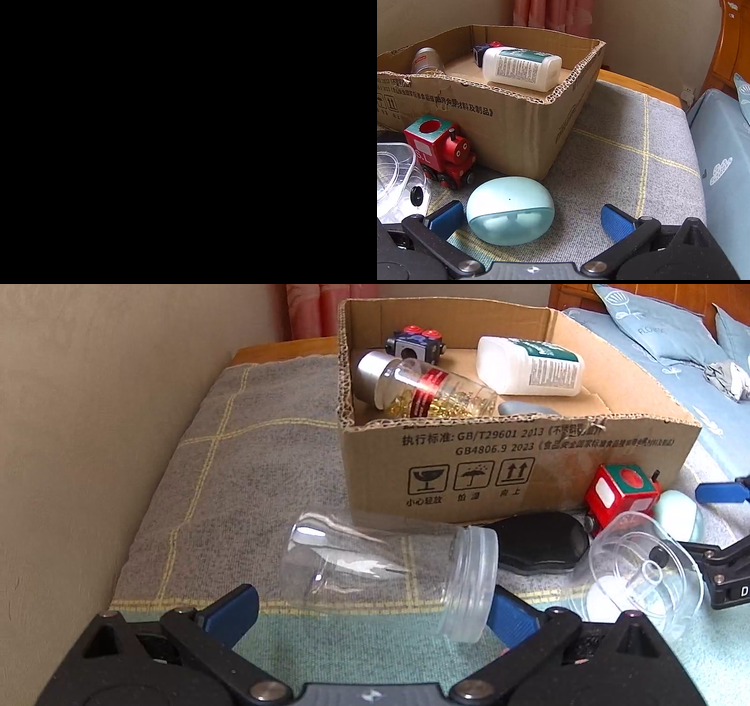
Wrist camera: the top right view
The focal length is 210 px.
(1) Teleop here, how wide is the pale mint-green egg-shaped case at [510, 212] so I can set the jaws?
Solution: 0.052 metres
